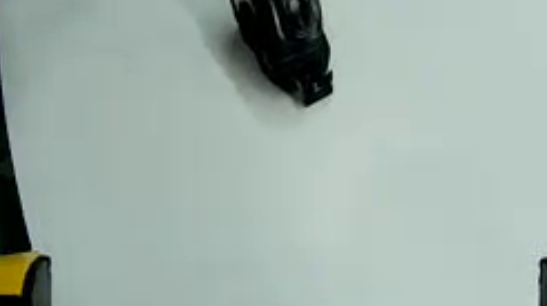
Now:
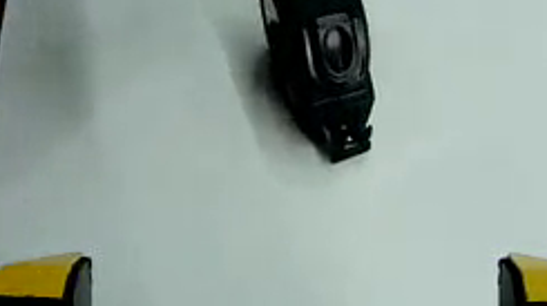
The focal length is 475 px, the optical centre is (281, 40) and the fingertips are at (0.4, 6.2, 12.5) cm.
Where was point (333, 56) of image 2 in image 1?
[295, 18]
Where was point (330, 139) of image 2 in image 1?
[301, 88]
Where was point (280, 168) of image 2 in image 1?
[259, 115]
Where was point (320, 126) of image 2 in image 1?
[290, 78]
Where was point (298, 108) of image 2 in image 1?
[270, 67]
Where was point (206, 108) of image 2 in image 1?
[189, 80]
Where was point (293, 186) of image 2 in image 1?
[272, 128]
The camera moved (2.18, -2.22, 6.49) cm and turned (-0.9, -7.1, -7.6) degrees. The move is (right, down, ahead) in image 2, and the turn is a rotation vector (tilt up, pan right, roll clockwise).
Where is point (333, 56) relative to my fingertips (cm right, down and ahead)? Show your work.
Match in image 1: (295, 18)
Lens distortion: small
Corrected for the turn = (295, 18) rotated by (0.9, 7.1, 7.6) degrees = (358, 16)
Disparity in y = 16 − 56 = -40 px
Pixels from centre = 16 − 40 = -24 px
Depth = (focal length × move down − pixels from centre × move ahead) / disparity = (475 × (-2.22) − (-24) × 6.49) / (-40) = (-1054.5 − (-155.76)) / (-40) = -898.74 / (-40) = 22.5 cm
Right of the camera = (x − centre x) × depth / focal length = (333 − 281) × 22.5 / 475 = 2.5 cm
Down from the camera = (y − centre y) × depth / focal length = (56 − 40) × 22.5 / 475 = 0.8 cm
Offset = (right, down, depth) − fingertips = (2.5, 0.8, 22.5) − (0.4, 6.2, 12.5) = (2.1, -5.4, 10.0) cm
Between the fingers? no
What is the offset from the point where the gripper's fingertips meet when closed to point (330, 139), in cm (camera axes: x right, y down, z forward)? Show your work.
Match in image 1: (301, 88)
Lens distortion: small
Corrected for the turn = (301, 88) rotated by (0.9, 7.1, 7.6) degrees = (354, 87)
Disparity in y = 87 − 139 = -52 px
Pixels from centre = 87 − 40 = 47 px
Depth = (focal length × move down − pixels from centre × move ahead) / disparity = (475 × (-2.22) − 47 × 6.49) / (-52) = (-1054.5 − 305.03) / (-52) = -1359.53 / (-52) = 26.1 cm
Right of the camera = (x − centre x) × depth / focal length = (330 − 281) × 26.1 / 475 = 2.7 cm
Down from the camera = (y − centre y) × depth / focal length = (139 − 40) × 26.1 / 475 = 5.4 cm
Offset = (right, down, depth) − fingertips = (2.7, 5.4, 26.1) − (0.4, 6.2, 12.5) = (2.3, -0.8, 13.6) cm
Between the fingers? no
